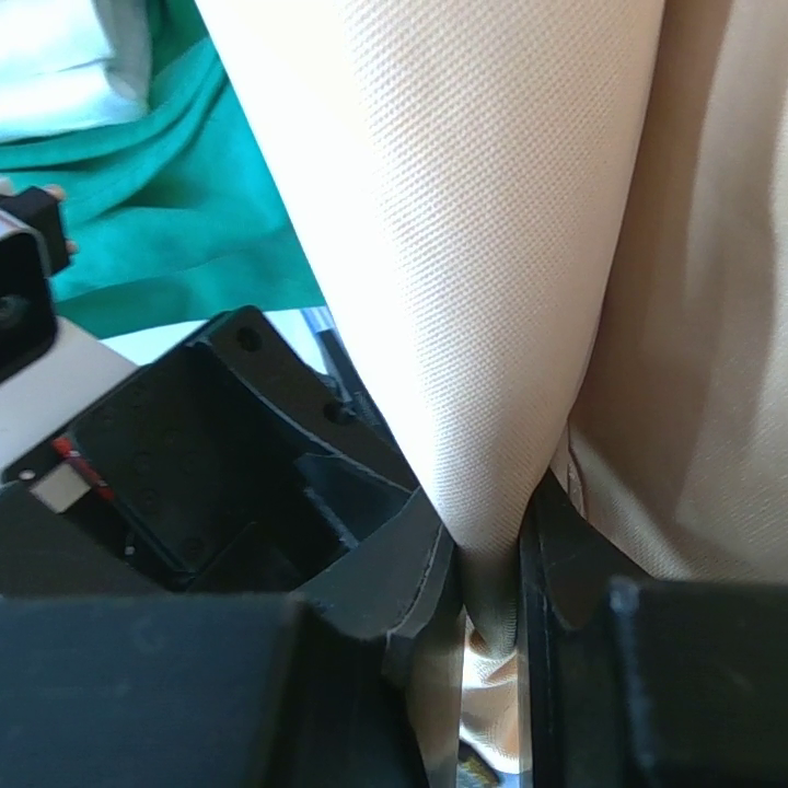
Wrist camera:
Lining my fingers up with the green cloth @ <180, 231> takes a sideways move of 10.5 cm left.
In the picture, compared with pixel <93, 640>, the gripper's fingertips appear higher.
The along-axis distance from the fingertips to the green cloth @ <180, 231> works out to 11.2 cm.
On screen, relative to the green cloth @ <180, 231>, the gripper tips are lower.
